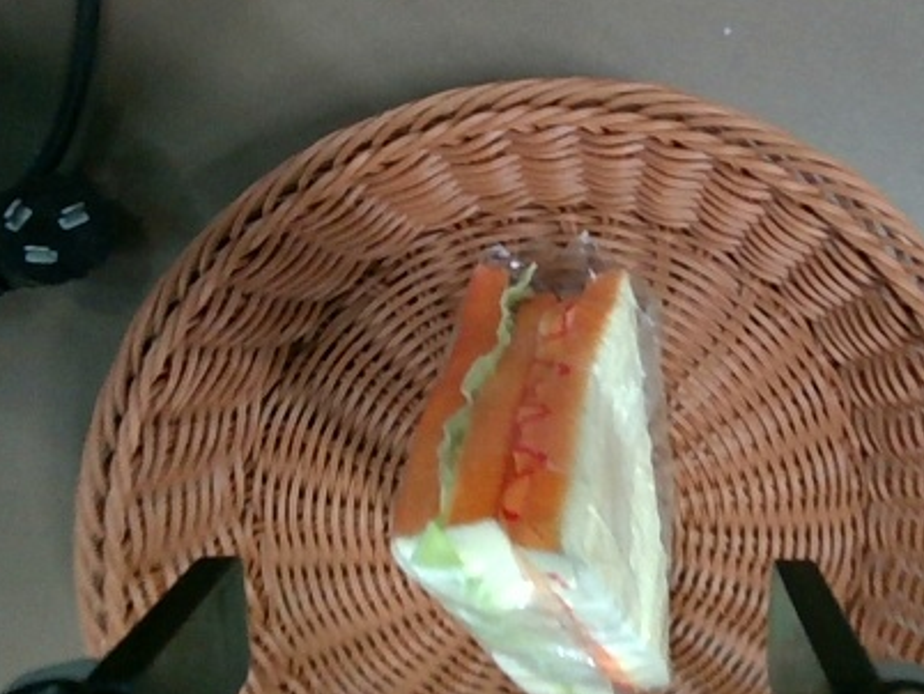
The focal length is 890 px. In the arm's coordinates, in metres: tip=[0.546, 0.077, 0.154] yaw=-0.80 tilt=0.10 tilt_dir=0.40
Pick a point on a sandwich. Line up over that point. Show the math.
Sandwich: pixel (541, 463)
Going straight down, the gripper lands at: (518, 530)
Error right in the image ≈ 0.005 m
Error up in the image ≈ 0.011 m
Image right, in the arm's axes = (cos(yaw), sin(yaw)) = (cos(-0.80), sin(-0.80)) = (0.697, -0.717)
Image up, in the arm's axes = (-sin(yaw), cos(yaw)) = (0.717, 0.697)
Move = error right * image right + error up * image up = 0.005 * (0.697, -0.717) + 0.011 * (0.717, 0.697) = (0.011, 0.004) m
New position = tip + move = (0.546, 0.077) + (0.011, 0.004) = (0.557, 0.081) m
Distance to move = sqrt(0.011^2 + 0.004^2) = 0.012 m
Already lined up (within 0.02 m)? 0.012 < 0.02, so yes
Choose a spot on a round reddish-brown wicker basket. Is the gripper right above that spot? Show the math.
Round reddish-brown wicker basket: pixel (851, 350)
Going straight down, the gripper lands at: (518, 530)
Error right in the image ≈ 0.109 m
Error up in the image ≈ 0.021 m
Image right, in the arm's axes = (cos(yaw), sin(yaw)) = (cos(-0.80), sin(-0.80)) = (0.697, -0.717)
Image up, in the arm's axes = (-sin(yaw), cos(yaw)) = (0.717, 0.697)
Move = error right * image right + error up * image up = 0.109 * (0.697, -0.717) + 0.021 * (0.717, 0.697) = (0.091, -0.064) m
New position = tip + move = (0.546, 0.077) + (0.091, -0.064) = (0.637, 0.013) m
Distance to move = sqrt(0.091^2 + (-0.064)^2) = 0.111 m
Lined up (within 0.02 m)? 0.111 >= 0.02, so no
